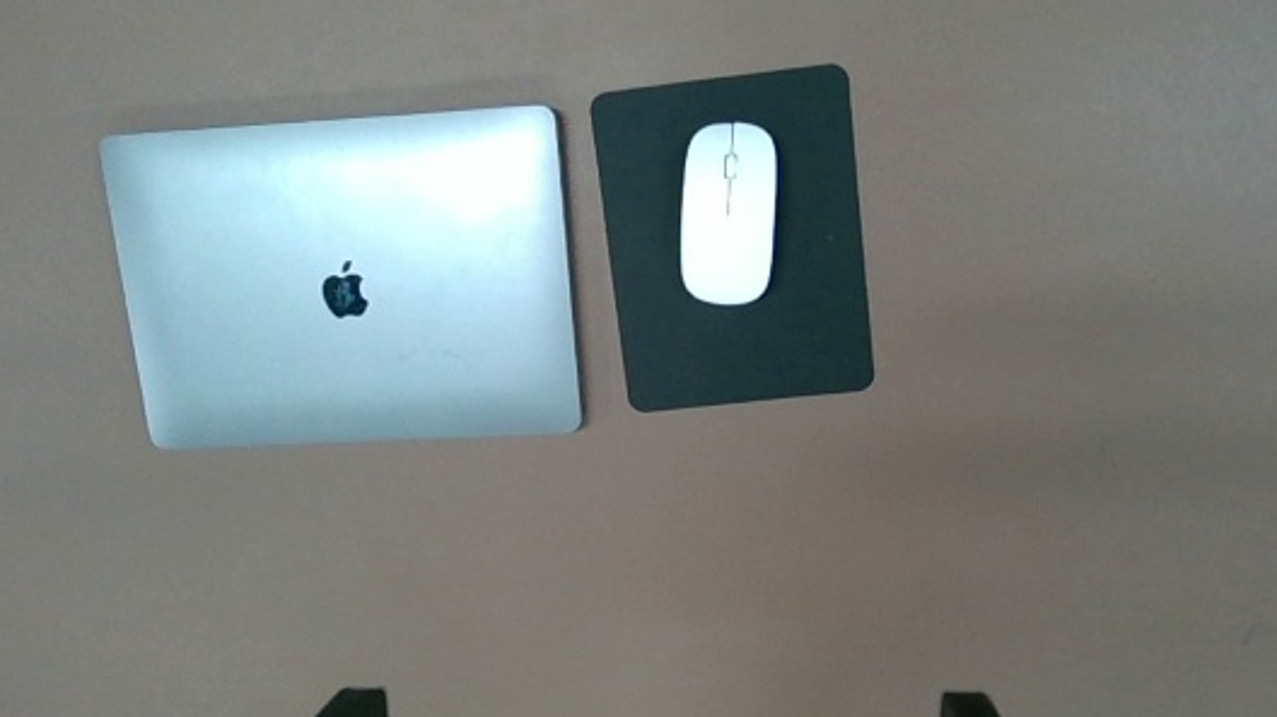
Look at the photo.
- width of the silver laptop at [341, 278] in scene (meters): 0.211
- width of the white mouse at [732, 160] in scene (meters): 0.057
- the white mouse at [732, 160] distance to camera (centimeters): 57.8
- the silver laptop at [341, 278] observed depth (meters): 0.619
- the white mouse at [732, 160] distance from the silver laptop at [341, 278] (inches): 10.7
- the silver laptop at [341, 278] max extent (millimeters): 303
